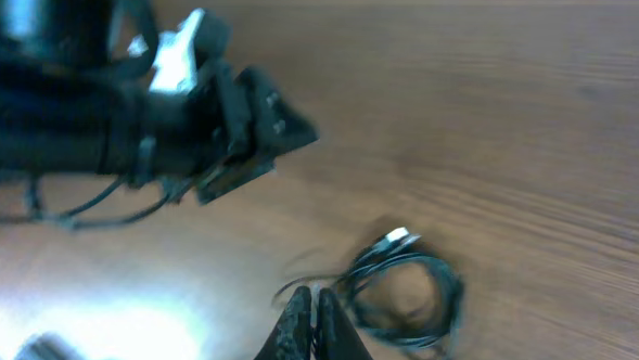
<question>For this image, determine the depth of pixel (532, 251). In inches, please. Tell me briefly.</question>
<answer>Along the camera's viewing axis, pixel (532, 251) is 12.4 inches out.</answer>
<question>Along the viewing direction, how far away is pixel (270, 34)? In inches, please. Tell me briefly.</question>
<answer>Pixel (270, 34) has a depth from the camera of 22.0 inches.</answer>
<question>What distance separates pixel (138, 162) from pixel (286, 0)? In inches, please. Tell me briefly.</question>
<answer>distance from pixel (138, 162) to pixel (286, 0) is roughly 19.2 inches</answer>
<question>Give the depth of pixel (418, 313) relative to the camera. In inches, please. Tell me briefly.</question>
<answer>From the viewpoint of this photo, pixel (418, 313) is 12.9 inches away.</answer>
